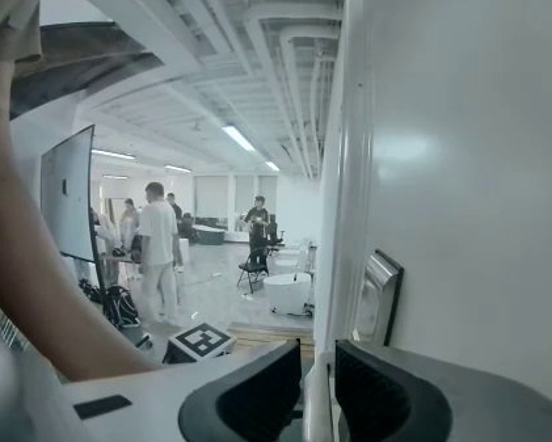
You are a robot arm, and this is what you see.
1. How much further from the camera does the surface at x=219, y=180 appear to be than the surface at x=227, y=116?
154 centimeters
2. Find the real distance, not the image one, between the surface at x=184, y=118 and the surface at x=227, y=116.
68 centimeters
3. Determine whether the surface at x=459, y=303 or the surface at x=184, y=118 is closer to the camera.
The surface at x=459, y=303
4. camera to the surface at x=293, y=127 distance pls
260 centimeters
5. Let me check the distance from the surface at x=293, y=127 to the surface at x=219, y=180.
236 centimeters
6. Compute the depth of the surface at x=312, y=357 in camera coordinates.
146 centimeters
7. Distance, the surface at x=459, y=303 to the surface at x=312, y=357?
182 centimeters
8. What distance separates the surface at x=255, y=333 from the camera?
204 centimeters
